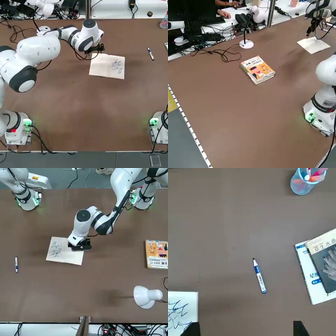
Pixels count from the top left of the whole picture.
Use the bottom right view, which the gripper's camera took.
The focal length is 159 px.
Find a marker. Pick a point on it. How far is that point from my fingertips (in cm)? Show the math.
Where the fingertips would meet: at (248, 322), depth ≈ 15.6 cm
Marker: at (260, 276), depth ≈ 58.1 cm
Ahead = object depth - fingertip depth = 58.1 - 15.6 = 42.5 cm
Right of the fingertips ≈ 2.1 cm
Down from the fingertips ≈ -2.1 cm
Total distance = √(ahead² + right² + down²) = √(42.5² + 2.1² + (-2.1)²) = 42.6 cm
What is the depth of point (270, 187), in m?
0.580
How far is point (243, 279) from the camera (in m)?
0.592
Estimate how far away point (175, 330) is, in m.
0.585
